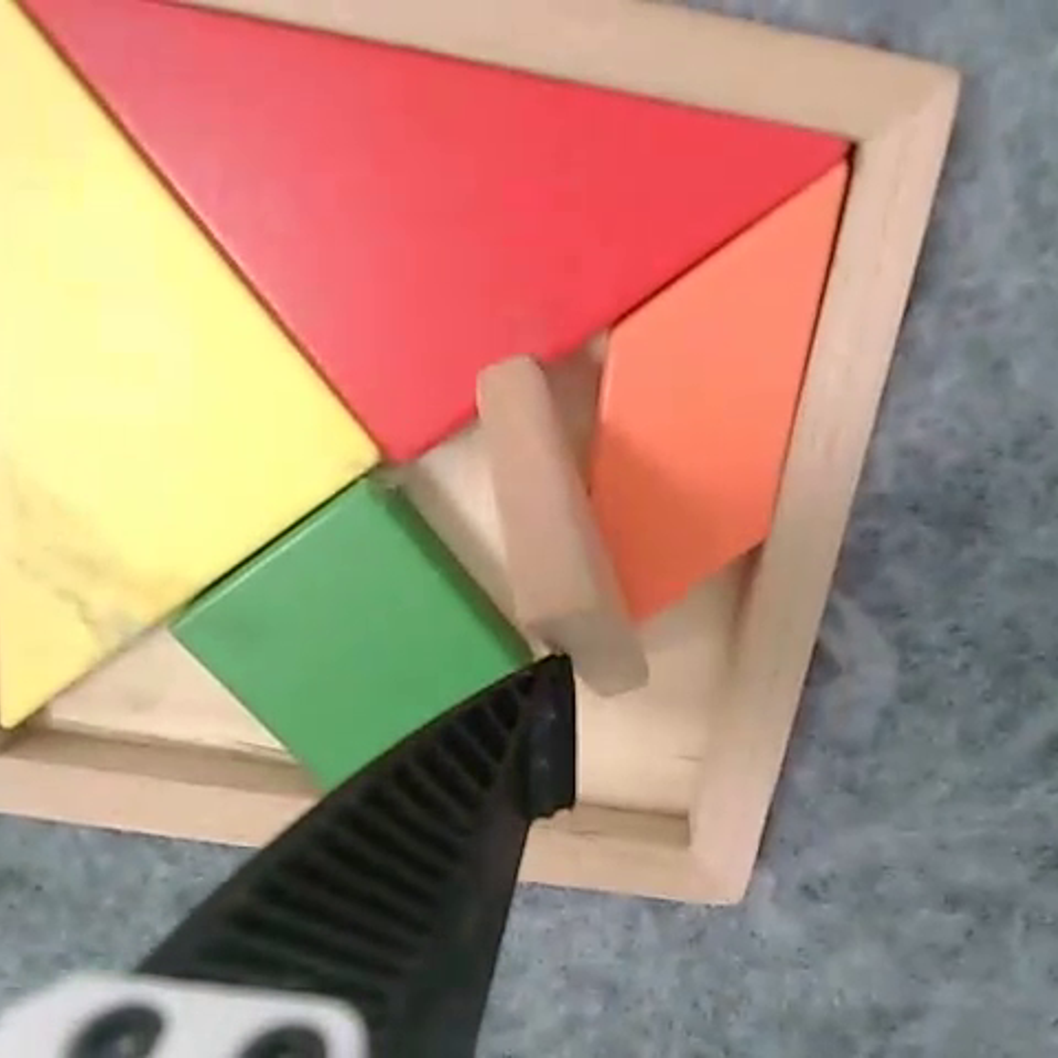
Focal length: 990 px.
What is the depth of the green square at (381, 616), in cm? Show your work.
Actual size ≈ 3.6 cm
Edge pixels: (253, 715), (454, 561)
Size in pixels = √((454 - 253)² + (715 - 561)²) = 253 px
Distance = focal length · actual size / size in pixels = 990 · 3.6 / 253 = 14.1 cm
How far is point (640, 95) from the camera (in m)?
0.116
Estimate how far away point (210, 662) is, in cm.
13.7
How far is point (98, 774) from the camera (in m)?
0.145
